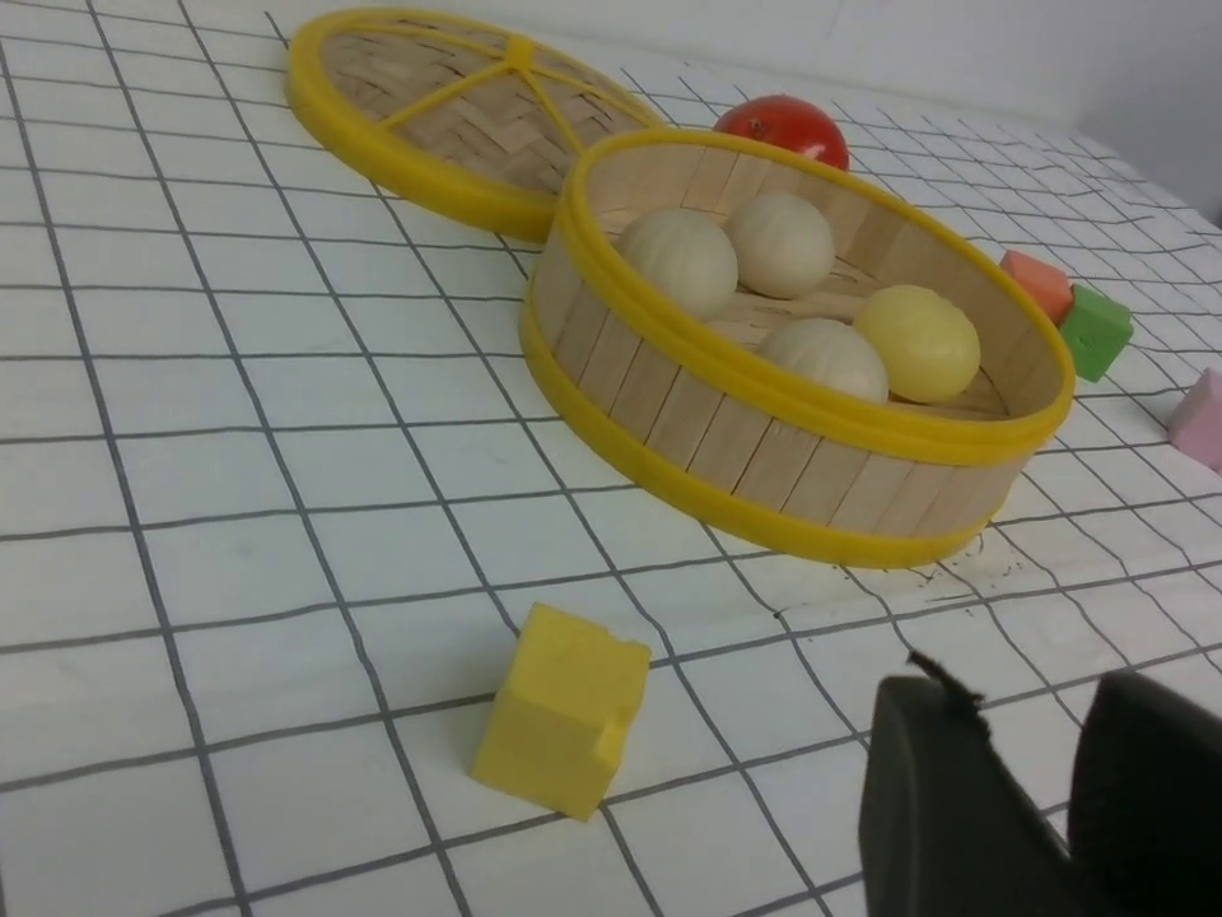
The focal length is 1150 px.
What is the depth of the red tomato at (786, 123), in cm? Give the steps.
Physical span ≈ 5.9 cm
Edge pixels: (735, 107), (845, 142)
Apparent span = sqrt((845 - 735)^2 + (142 - 107)^2) = 115 px
Distance from the camera = focal length * physical span / apparent span = 1150 * 5.9 / 115 = 59.0 cm
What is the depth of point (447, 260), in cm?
49.8
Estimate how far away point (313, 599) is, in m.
0.327
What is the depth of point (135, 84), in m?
0.525
